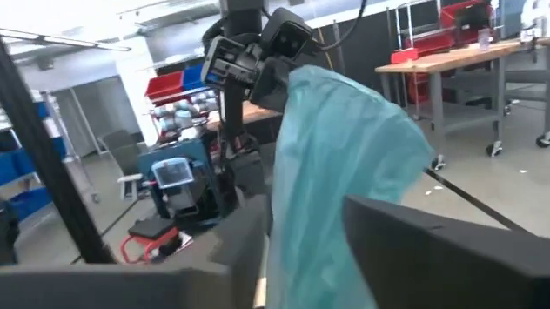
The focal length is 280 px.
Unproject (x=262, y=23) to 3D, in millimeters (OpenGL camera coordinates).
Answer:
(-18, 185, -396)

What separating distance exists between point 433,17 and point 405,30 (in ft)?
1.59

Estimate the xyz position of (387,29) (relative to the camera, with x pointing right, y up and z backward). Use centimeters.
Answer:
(169.6, 188.6, -420.3)

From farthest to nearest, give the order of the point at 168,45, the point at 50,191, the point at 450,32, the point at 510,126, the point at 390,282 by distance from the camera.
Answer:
the point at 168,45
the point at 450,32
the point at 510,126
the point at 50,191
the point at 390,282

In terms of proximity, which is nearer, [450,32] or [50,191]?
[50,191]

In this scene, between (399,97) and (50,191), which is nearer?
(50,191)

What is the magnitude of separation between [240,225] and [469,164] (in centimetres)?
320.8

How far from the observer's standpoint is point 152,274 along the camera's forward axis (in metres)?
0.04

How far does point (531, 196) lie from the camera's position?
2.02m

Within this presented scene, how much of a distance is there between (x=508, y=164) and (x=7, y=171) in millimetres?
5091

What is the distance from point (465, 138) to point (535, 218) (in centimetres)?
164.6

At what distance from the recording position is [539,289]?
0.03 metres

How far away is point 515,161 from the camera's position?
98.42 inches

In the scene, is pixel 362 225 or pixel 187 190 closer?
pixel 362 225

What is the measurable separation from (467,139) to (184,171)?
3112mm

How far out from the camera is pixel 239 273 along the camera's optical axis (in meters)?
0.07

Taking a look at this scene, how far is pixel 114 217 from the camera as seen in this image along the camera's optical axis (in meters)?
3.49

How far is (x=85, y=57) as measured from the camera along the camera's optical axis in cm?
456.0

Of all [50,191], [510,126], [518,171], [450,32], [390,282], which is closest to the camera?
[390,282]

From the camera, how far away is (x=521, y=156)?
2553mm

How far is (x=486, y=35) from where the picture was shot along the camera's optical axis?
8.724 ft

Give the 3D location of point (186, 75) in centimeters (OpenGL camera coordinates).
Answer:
(-126.1, 112.9, -401.5)

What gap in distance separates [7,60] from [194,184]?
224.5 centimetres
